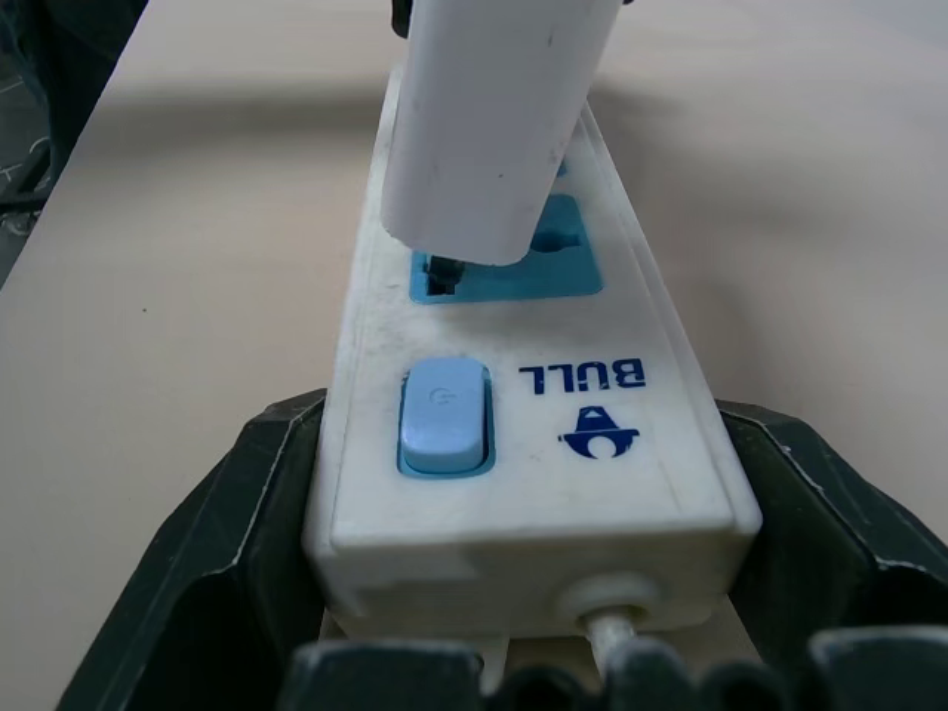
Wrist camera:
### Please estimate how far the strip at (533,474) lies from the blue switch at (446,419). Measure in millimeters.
about 13 mm

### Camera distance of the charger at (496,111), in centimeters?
about 6.9 cm

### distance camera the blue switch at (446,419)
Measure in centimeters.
about 7.4 cm

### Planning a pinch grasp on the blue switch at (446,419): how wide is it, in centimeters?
about 1.2 cm

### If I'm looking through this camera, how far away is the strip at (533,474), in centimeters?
about 7.2 cm

